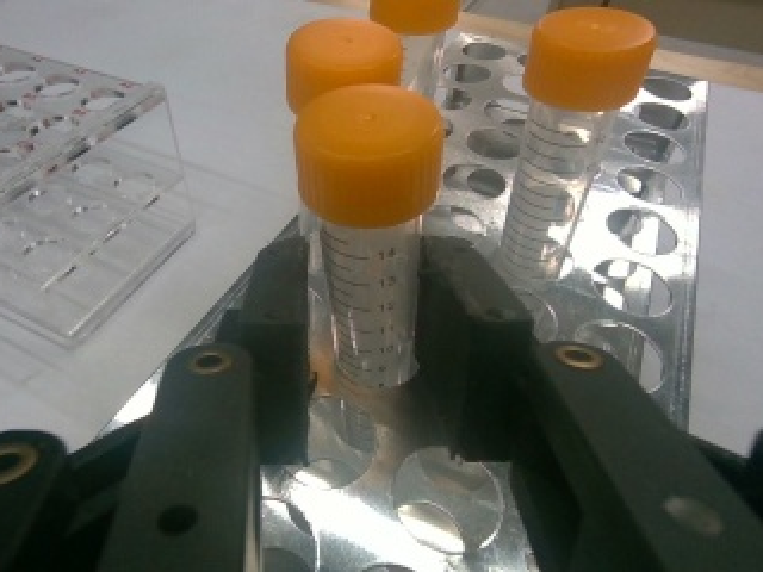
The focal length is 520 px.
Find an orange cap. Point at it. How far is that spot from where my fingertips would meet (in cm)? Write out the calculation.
Where the fingertips would meet: pixel (367, 316), depth: about 11.2 cm
Orange cap: pixel (592, 41), depth: about 8.9 cm
Ahead = object depth - fingertip depth = 8.9 - 11.2 = -2.3 cm
Right of the fingertips: about 3.7 cm
Down from the fingertips: about -4.9 cm
Straight-line distance = sqrt(ahead^2 + right^2 + down^2) = sqrt((-2.3)^2 + 3.7^2 + (-4.9)^2) = 6.6 cm
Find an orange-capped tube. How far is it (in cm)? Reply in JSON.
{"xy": [370, 137], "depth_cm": 6.1}
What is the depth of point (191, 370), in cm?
6.9
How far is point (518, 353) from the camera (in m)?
0.07
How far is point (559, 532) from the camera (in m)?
0.06
